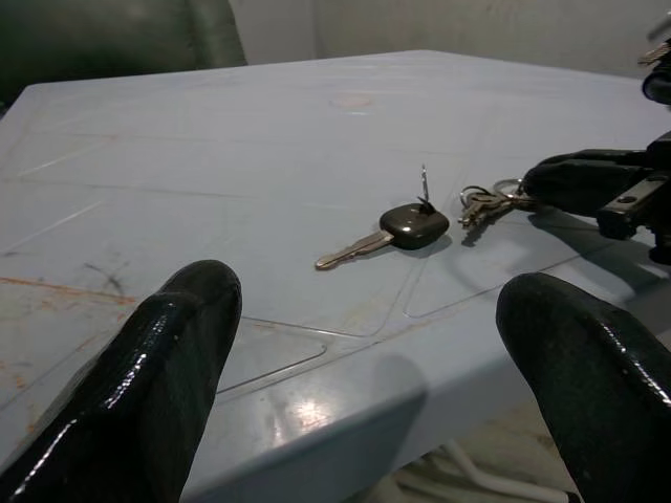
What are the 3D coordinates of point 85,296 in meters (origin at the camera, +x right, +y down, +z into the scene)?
(-0.122, 0.024, 0.202)

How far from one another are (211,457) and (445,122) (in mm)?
391

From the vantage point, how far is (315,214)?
0.269m

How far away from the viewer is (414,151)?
36.5 cm

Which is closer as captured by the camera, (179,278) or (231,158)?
(179,278)

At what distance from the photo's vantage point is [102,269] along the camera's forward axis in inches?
8.72

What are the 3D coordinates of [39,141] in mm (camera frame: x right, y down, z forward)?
(-309, -106, 433)

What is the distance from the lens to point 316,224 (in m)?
0.256

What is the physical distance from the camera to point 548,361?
0.274 feet

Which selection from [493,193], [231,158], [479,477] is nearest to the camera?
[493,193]

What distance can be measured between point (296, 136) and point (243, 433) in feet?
1.080

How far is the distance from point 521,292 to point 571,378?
22 mm

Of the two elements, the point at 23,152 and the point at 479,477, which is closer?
the point at 23,152

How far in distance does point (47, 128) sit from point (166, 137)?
0.530 feet

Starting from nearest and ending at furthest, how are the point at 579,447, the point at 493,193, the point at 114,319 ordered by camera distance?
1. the point at 579,447
2. the point at 114,319
3. the point at 493,193

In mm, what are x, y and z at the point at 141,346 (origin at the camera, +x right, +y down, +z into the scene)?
(-31, 15, 64)

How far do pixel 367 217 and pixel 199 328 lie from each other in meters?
0.192

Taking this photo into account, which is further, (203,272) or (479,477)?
(479,477)

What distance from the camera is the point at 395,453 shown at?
5.97 inches

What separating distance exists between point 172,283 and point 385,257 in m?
0.150

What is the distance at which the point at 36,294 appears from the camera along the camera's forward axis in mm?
204

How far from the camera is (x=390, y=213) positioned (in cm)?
24.4

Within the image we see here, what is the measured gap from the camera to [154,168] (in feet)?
1.161
